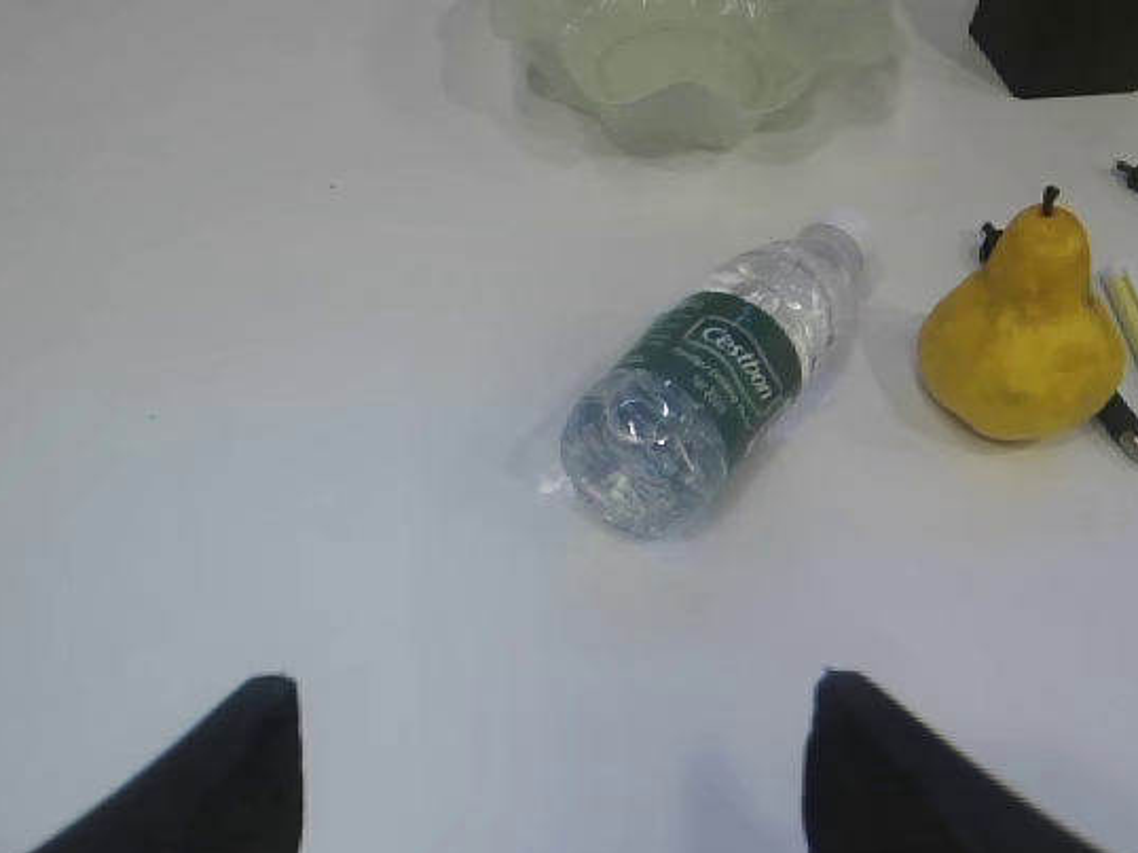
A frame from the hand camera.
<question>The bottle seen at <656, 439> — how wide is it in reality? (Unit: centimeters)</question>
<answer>The bottle seen at <656, 439>: about 5.7 centimeters.</answer>
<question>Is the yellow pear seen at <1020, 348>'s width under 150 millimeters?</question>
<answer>Yep.</answer>
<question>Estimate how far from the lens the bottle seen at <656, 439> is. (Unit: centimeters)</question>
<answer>Approximately 36.3 centimeters.</answer>
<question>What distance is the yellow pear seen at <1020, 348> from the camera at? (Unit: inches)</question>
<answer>Depth: 15.3 inches.</answer>
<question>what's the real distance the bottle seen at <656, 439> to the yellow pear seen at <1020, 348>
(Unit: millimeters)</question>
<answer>~144 millimeters</answer>
